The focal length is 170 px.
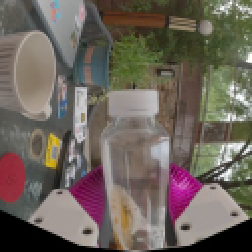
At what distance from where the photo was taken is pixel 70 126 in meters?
0.541

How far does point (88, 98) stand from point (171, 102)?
2.578m

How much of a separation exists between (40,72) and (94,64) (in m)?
0.317

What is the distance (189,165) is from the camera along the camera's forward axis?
11.571 feet

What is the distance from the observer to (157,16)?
2.072 metres

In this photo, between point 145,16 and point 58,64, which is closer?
point 58,64

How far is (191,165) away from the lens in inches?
138.68

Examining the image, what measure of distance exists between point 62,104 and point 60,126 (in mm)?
60

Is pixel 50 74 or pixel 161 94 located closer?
pixel 50 74

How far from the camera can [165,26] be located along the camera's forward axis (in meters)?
2.144

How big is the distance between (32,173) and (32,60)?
0.768 ft

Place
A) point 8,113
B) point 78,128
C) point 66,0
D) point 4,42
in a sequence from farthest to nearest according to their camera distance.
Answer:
point 78,128 > point 66,0 > point 8,113 > point 4,42

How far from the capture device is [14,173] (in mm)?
241

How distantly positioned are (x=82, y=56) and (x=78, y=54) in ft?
0.065

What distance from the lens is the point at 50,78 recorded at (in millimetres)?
194

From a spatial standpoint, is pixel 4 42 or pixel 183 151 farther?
pixel 183 151

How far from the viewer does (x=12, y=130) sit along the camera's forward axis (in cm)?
24.0

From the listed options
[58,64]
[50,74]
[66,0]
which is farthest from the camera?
[58,64]

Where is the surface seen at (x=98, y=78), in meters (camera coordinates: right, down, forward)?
(-0.086, -0.142, 0.507)

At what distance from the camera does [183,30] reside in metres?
2.210

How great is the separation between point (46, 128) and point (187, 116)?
310.5 centimetres

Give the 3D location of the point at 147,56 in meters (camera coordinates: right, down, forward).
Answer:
(0.068, -0.218, 0.514)

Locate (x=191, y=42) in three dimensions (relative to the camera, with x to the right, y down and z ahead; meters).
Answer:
(1.028, -1.275, 2.346)
